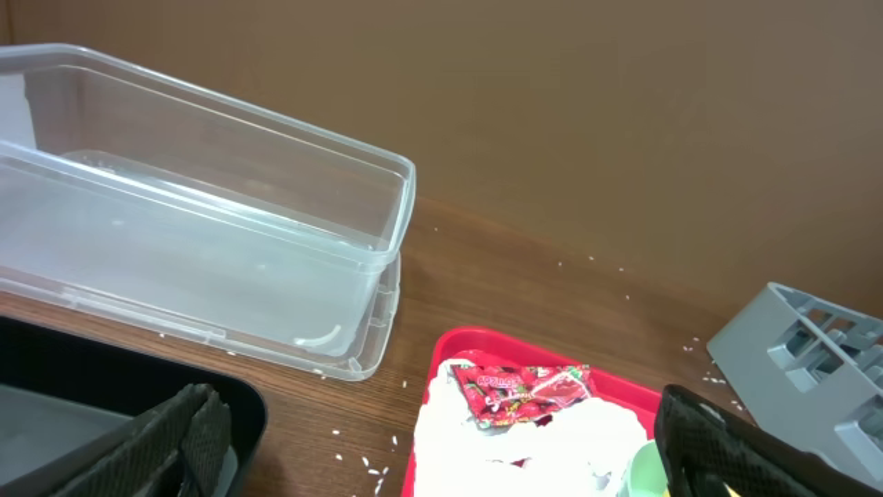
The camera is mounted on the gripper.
Input: If the robot turned its wrist camera as little as possible so that the black tray located at column 80, row 381 ended up dead centre, would it turn right or left?
Output: Left.
Input: Is the gripper's left side, from the camera's view, the side facing the red wrapper?
Output: No.
